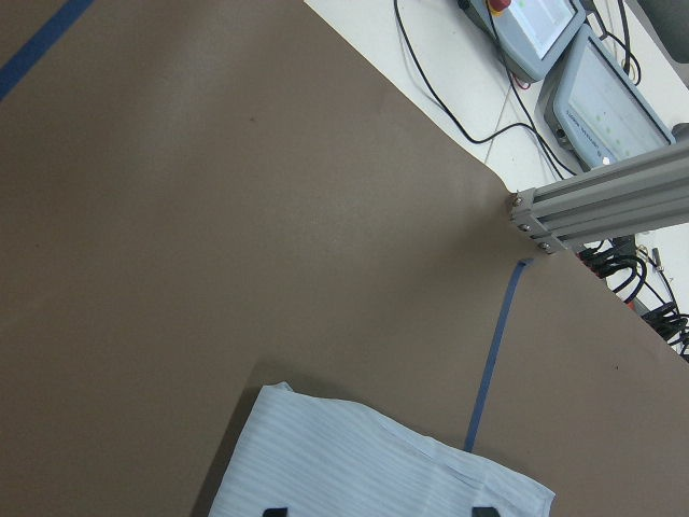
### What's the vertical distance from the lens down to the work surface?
11.9 in

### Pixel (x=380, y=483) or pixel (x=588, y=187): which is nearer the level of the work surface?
Pixel (x=380, y=483)

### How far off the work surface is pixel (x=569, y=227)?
1.8 in

